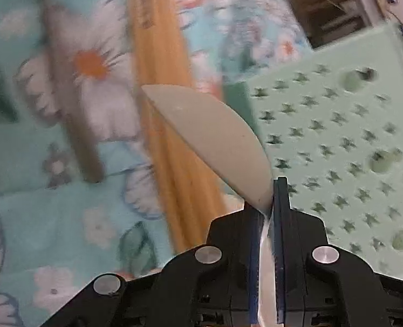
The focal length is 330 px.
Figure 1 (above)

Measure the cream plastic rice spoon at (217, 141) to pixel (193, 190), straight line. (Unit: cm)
8.3

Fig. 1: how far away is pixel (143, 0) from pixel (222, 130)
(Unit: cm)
13.8

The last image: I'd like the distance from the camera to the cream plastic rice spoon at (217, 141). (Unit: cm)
10.3

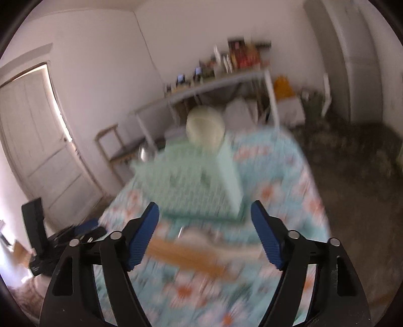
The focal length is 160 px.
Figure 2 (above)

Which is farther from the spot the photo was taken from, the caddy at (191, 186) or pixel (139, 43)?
pixel (139, 43)

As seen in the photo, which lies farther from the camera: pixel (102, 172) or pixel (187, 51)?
pixel (187, 51)

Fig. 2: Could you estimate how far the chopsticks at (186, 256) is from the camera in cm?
21.4

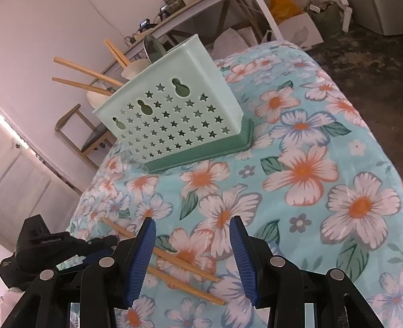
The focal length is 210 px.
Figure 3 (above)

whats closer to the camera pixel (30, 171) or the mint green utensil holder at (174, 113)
mint green utensil holder at (174, 113)

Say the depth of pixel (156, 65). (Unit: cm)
19.7

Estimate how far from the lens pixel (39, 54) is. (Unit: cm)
128.5

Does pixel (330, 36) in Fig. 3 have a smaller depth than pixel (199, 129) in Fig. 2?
No.

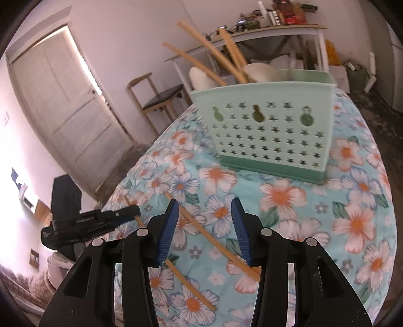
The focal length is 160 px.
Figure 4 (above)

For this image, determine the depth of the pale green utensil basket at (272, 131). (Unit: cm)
17.7

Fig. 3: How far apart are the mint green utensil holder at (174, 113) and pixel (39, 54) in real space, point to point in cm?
207.8

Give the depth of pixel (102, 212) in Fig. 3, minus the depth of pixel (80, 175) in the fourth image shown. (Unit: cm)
-92.5

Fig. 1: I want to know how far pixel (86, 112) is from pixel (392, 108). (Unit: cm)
18.6

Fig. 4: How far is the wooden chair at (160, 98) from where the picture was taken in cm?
135.2

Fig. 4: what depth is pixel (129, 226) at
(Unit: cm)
25.1

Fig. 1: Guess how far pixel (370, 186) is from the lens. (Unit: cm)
20.5

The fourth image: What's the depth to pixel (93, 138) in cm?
137.1

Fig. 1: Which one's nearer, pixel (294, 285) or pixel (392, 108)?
pixel (294, 285)

